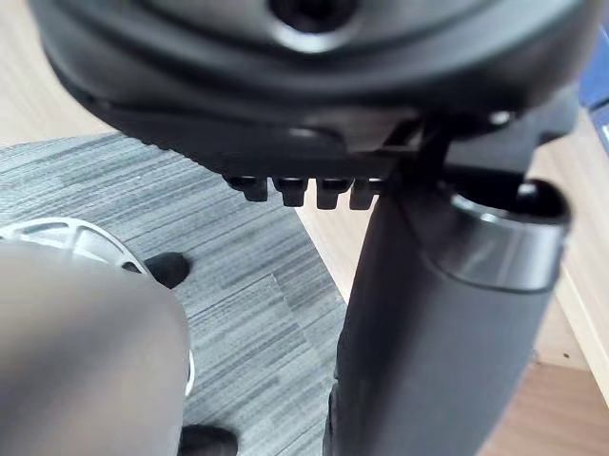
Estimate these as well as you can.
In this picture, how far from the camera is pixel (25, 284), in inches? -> 3.7 in
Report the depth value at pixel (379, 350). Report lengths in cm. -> 5.6 cm
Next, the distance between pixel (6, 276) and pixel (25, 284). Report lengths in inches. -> 0.3 in
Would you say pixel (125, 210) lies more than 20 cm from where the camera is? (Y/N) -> Y
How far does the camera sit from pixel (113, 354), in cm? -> 10.7 cm
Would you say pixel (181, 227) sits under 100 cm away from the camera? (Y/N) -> Y
